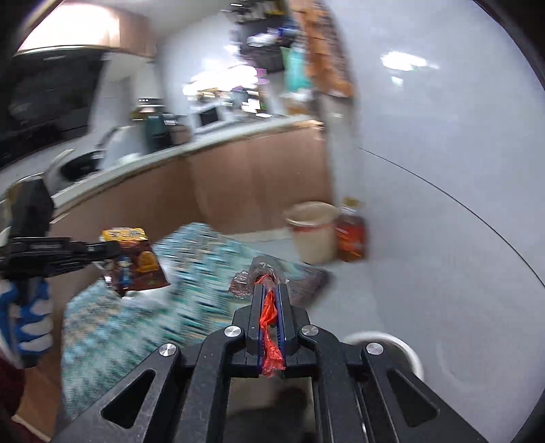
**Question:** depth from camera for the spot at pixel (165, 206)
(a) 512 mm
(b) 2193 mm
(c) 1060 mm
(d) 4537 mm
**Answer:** (c) 1060 mm

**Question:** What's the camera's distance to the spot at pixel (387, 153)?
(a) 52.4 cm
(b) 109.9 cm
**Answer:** (a) 52.4 cm

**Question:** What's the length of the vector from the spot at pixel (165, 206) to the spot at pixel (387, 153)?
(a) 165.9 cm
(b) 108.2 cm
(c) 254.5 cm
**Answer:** (b) 108.2 cm

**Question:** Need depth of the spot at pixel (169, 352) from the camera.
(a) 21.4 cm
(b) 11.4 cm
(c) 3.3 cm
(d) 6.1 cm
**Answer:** (d) 6.1 cm

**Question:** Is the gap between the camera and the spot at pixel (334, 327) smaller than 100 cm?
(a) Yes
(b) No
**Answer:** (a) Yes

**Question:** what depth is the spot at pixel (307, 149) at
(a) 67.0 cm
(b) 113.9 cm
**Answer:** (b) 113.9 cm

